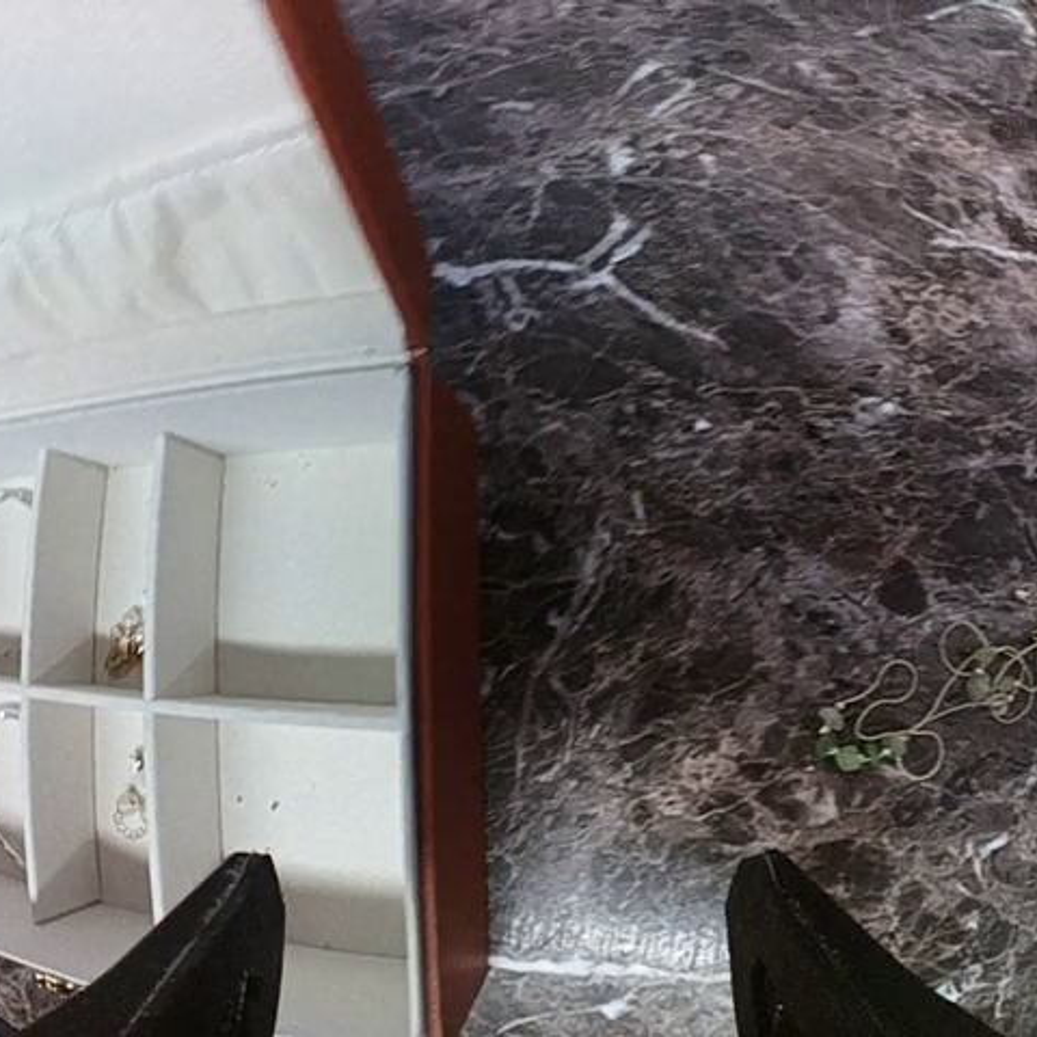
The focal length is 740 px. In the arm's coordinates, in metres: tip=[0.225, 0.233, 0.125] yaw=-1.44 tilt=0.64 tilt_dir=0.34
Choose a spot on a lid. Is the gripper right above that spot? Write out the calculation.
Lid: pixel (74, 182)
Where the gripper would land: (566, 771)
Gap right in the picture: about -0.099 m
Gap up in the picture: about 0.134 m
Picture right, in the arm's axes = (cos(yaw), sin(yaw)) = (cos(-1.44), sin(-1.44)) = (0.130, -0.991)
Picture up, in the arm's axes = (-sin(yaw), cos(yaw)) = (0.991, 0.130)
Move = gap right * picture right + gap up * picture up = -0.099 * (0.130, -0.991) + 0.134 * (0.991, 0.130) = (0.120, 0.116) m
New position = tip + move = (0.225, 0.233) + (0.120, 0.116) = (0.345, 0.349) m
Length of the move = sqrt(0.120^2 + 0.116^2) = 0.167 m
Lined up (within 0.02 m)? 0.167 >= 0.02, so no
